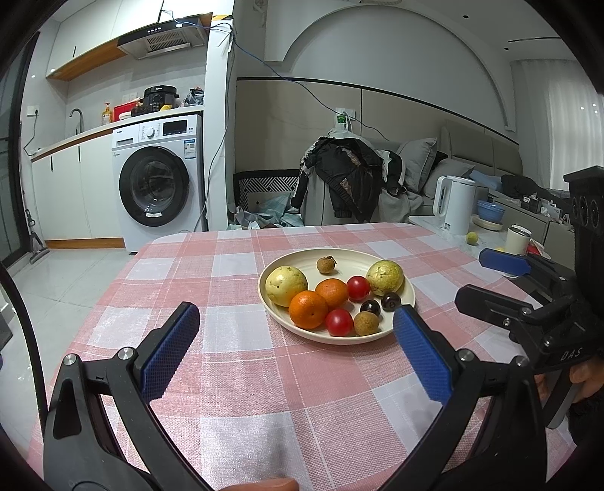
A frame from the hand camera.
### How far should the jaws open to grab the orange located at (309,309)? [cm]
3.9 cm

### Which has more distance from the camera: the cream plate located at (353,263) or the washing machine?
The washing machine

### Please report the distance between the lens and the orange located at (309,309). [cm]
22.2 cm

